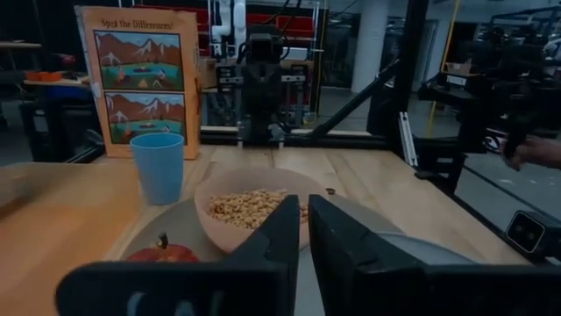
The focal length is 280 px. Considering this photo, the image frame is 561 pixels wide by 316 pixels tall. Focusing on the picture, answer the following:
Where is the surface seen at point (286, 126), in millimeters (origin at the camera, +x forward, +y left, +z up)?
(782, -10, 93)

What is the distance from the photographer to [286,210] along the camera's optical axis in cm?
9.0

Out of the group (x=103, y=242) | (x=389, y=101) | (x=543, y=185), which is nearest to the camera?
(x=103, y=242)

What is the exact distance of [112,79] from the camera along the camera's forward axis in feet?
1.89

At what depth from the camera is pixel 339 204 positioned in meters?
0.49

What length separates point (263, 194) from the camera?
1.315 feet

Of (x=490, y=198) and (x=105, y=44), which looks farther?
(x=490, y=198)

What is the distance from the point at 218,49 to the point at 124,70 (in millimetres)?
2428

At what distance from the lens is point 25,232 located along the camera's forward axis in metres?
0.37

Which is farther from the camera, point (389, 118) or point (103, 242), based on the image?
point (389, 118)

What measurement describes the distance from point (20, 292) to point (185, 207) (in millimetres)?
207

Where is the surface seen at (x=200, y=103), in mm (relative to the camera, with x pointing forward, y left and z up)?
(638, 185, 129)

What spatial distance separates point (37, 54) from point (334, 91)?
4.39 metres

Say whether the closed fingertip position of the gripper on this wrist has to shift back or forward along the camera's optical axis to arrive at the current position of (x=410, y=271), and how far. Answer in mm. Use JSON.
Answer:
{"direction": "back", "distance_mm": 69}

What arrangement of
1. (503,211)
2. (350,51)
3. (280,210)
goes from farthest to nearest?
1. (350,51)
2. (503,211)
3. (280,210)

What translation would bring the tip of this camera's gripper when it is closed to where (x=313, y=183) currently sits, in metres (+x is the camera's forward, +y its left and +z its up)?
(0.303, -0.035, -0.015)

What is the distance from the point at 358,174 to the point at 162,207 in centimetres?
39.7

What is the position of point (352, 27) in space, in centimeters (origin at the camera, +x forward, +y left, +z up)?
(499.8, -124.5, 235.2)

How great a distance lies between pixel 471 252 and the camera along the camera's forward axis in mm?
386

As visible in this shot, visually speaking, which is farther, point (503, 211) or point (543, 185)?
point (543, 185)

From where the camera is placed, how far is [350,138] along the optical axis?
2.662ft

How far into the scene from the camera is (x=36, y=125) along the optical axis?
2636 millimetres

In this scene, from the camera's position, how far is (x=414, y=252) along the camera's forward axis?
0.37 m

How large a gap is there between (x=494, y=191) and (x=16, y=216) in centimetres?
326.2

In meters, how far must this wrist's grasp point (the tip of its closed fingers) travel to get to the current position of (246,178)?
0.34

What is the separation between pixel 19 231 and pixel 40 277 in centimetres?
11.8

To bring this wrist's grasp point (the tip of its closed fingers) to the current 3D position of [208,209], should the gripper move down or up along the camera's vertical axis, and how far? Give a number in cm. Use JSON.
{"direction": "down", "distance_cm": 4.6}
